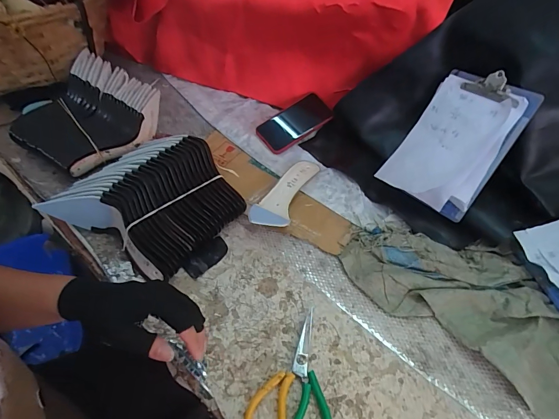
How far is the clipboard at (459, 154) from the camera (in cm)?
57.8
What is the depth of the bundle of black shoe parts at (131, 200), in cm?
58.4
